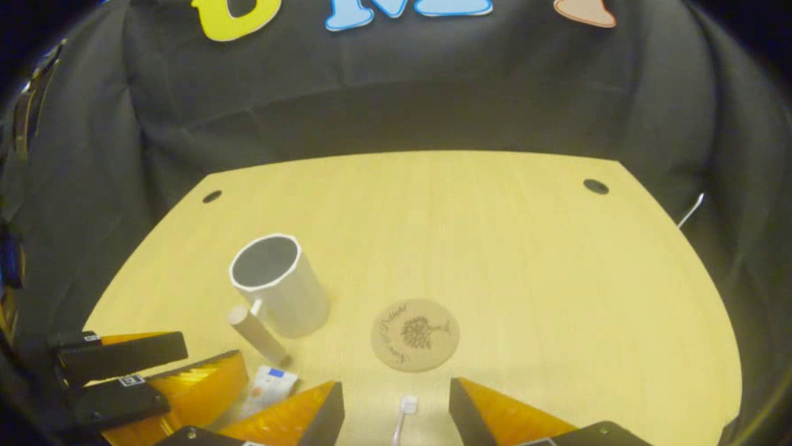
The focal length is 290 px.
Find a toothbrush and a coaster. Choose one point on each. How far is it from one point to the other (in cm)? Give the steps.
Toothbrush: at (410, 399), depth ≈ 21.6 cm
Coaster: at (414, 327), depth ≈ 26.8 cm
Offset in the image plane ≈ 6.0 cm
Depth offset = 26.8 − 21.6 = 5.2 cm
Distance = √(offset in the image plane² + depth offset²) = √(6.0² + 5.2²) = 7.9 cm
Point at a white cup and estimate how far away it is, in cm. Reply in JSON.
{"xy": [275, 282], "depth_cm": 21.2}
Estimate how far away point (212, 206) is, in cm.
52.1
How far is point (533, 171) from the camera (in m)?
0.51
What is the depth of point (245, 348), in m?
0.26
